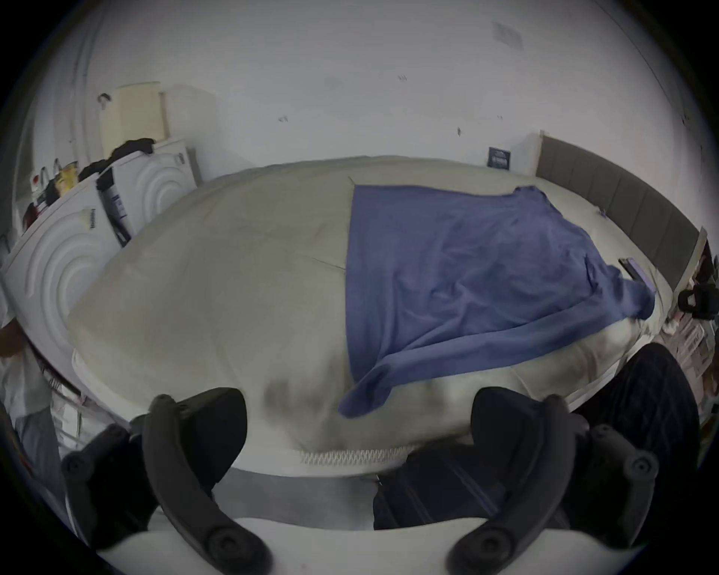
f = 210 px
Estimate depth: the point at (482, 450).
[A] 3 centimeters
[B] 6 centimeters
B
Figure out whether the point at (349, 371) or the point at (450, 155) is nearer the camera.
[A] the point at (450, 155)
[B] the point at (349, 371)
B
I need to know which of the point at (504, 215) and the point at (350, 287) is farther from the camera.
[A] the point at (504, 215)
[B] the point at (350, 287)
A
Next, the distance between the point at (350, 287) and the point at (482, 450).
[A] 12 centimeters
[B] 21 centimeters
B
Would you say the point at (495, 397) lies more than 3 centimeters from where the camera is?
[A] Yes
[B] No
A
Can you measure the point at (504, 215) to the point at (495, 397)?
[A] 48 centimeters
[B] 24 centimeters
A
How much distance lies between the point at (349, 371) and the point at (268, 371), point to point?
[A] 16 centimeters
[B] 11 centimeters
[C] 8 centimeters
C
